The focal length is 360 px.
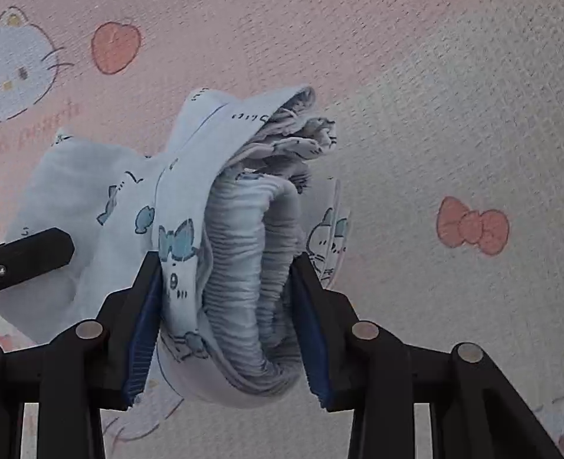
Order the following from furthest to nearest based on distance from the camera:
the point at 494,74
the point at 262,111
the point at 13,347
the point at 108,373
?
the point at 13,347 > the point at 494,74 > the point at 262,111 > the point at 108,373

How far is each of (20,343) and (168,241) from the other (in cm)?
29.5

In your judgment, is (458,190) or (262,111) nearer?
(262,111)

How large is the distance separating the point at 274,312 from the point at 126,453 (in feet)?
0.732

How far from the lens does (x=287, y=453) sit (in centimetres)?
21.1

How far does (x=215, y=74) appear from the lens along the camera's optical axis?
309 millimetres

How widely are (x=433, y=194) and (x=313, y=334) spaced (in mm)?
184

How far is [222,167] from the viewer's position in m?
0.097

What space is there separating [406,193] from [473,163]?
0.173ft

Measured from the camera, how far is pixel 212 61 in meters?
0.311

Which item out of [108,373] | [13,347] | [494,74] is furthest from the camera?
[13,347]

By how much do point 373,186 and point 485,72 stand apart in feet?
0.374

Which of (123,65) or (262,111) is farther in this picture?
(123,65)

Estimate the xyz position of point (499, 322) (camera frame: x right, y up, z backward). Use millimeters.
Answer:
(148, -67, -207)

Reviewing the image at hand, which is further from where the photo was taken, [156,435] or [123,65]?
[123,65]

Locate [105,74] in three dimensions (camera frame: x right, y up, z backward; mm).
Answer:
(-193, 169, -338)

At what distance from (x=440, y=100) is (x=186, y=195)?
205 mm

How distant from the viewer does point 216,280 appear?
0.100 meters

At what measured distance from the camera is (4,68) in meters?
0.316

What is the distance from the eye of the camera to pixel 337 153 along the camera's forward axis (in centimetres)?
26.5

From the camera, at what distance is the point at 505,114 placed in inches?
7.74

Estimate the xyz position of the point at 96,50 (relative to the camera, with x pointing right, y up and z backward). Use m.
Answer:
(-0.204, 0.197, -0.330)

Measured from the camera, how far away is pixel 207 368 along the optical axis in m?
0.102
